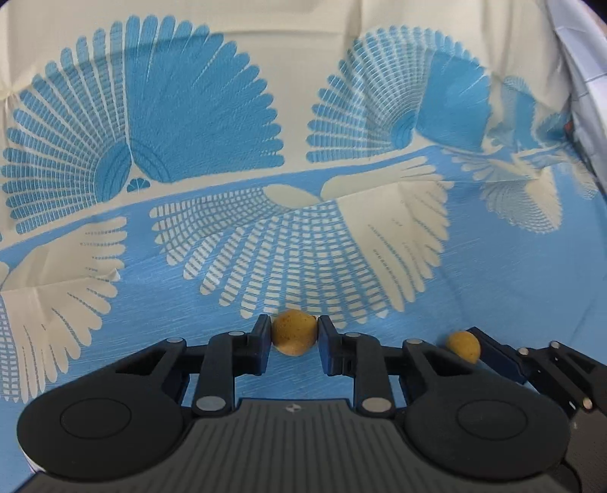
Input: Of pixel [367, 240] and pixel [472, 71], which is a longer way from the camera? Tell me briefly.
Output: Looks like pixel [472, 71].
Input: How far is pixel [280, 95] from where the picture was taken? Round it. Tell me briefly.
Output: Depth: 8 in.
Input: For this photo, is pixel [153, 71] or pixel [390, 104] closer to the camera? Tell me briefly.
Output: It's pixel [153, 71].
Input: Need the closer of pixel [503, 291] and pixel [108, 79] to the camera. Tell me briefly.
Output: Pixel [108, 79] is closer to the camera.
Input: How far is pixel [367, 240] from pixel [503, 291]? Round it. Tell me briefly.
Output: That's roughly 5 in.
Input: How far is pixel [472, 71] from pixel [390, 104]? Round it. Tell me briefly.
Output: 5 in or so.
